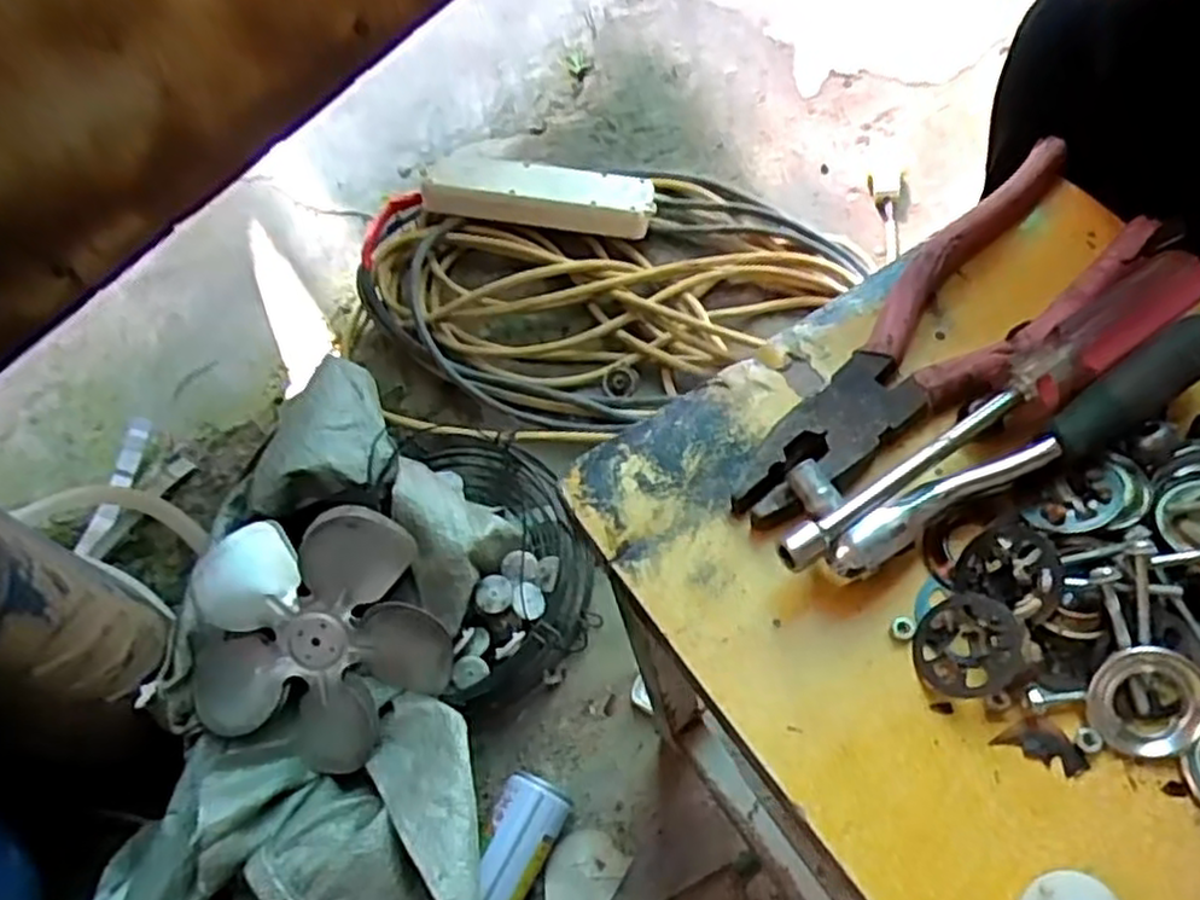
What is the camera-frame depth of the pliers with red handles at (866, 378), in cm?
29.6
